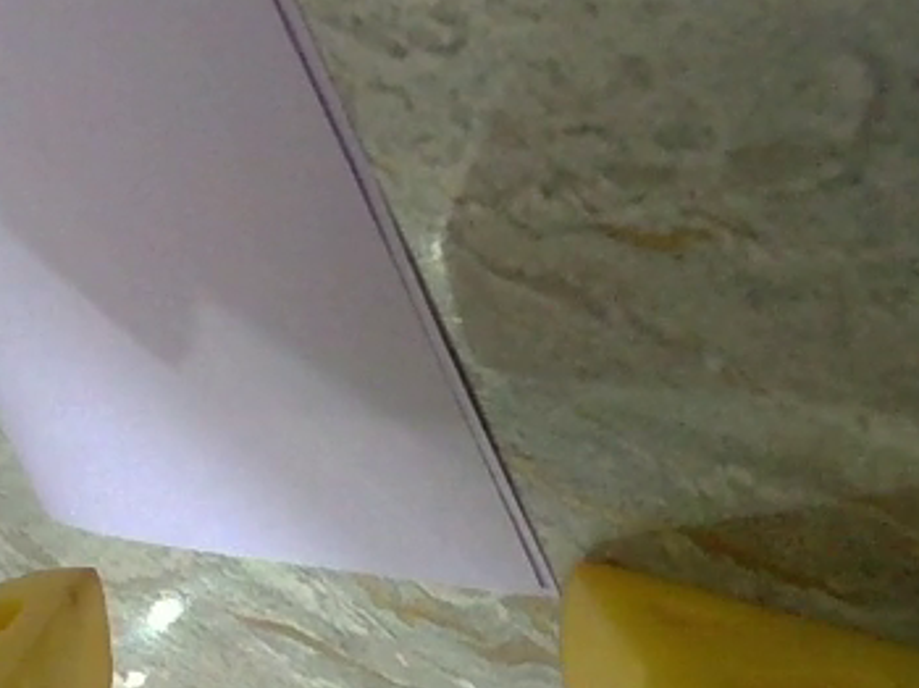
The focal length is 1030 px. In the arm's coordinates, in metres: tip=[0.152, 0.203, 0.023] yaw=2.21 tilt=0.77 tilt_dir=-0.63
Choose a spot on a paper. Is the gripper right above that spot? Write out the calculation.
Paper: pixel (140, 198)
Where the gripper would land: (437, 510)
Offset right in the picture ≈ -0.041 m
Offset up in the picture ≈ 0.019 m
Picture right, in the arm's axes = (cos(yaw), sin(yaw)) = (cos(2.21), sin(2.21)) = (-0.597, 0.803)
Picture up, in the arm's axes = (-sin(yaw), cos(yaw)) = (-0.803, -0.597)
Move = offset right · picture right + offset up · picture up = -0.041 · (-0.597, 0.803) + 0.019 · (-0.803, -0.597) = (0.009, -0.044) m
Target = tip + move = (0.152, 0.203) + (0.009, -0.044) = (0.161, 0.159) m
Length of the move = √(0.009² + (-0.044)²) = 0.045 m
Lined up (within 0.02 m)? 0.045 ≥ 0.02, so no
